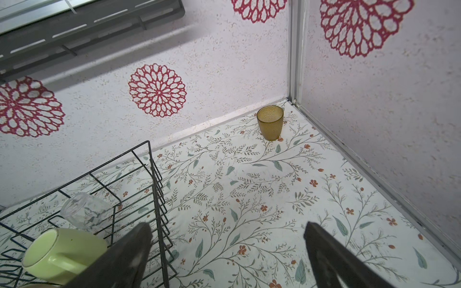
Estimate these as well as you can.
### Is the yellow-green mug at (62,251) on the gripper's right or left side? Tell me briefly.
Easy: left.

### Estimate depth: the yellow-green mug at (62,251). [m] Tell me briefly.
Maybe 0.280 m.

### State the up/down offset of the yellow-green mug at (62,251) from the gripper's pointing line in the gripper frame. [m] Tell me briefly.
0.201 m down in the tool frame.

